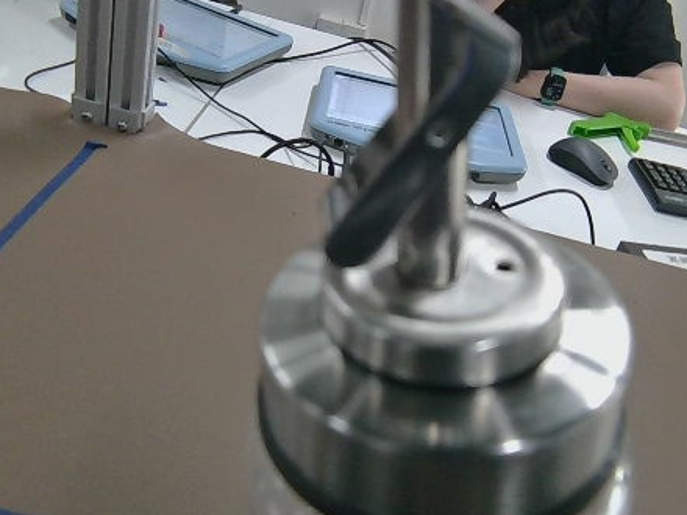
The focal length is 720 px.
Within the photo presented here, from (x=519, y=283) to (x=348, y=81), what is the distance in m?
0.880

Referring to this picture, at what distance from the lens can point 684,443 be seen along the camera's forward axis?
44.2 cm

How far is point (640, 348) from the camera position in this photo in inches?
20.03

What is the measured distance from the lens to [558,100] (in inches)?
42.32

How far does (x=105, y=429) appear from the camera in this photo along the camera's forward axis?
0.405m

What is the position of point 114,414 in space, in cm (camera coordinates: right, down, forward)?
(-12.8, 8.8, 41.4)

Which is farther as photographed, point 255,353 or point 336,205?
point 255,353

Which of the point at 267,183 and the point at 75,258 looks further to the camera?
the point at 267,183

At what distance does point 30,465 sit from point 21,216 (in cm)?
23.3

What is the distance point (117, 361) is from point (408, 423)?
32.6cm

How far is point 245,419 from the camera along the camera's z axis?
0.422m

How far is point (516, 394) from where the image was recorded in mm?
161

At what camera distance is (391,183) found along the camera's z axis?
0.153 m

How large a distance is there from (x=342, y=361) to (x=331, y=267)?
0.022m

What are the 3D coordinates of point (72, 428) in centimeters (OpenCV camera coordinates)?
(-14.7, 9.3, 40.3)

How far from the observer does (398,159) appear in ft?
0.496

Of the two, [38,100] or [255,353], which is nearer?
[255,353]

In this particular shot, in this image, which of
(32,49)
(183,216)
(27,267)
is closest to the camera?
(27,267)

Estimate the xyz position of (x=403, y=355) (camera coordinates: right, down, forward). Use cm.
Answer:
(1.3, 2.1, 15.9)

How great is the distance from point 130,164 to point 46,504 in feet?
1.091

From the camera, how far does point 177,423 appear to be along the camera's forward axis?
414 millimetres

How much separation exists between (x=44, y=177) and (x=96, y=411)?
10.20 inches

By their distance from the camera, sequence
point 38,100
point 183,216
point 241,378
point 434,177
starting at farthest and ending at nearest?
point 38,100
point 183,216
point 241,378
point 434,177
